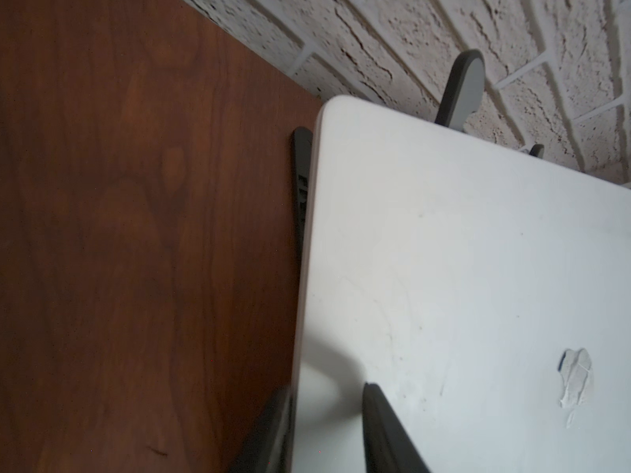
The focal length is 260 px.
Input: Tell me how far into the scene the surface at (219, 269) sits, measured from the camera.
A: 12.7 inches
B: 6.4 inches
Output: B
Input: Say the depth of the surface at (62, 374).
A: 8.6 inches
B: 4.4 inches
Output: B
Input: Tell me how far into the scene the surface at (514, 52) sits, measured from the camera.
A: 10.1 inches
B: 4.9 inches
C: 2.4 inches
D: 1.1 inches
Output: A
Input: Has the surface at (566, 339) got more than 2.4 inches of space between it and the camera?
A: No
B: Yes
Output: B
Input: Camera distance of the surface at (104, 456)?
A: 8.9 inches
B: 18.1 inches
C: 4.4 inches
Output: C
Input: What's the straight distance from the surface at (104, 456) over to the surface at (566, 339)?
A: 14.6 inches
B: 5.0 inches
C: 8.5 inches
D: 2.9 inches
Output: C
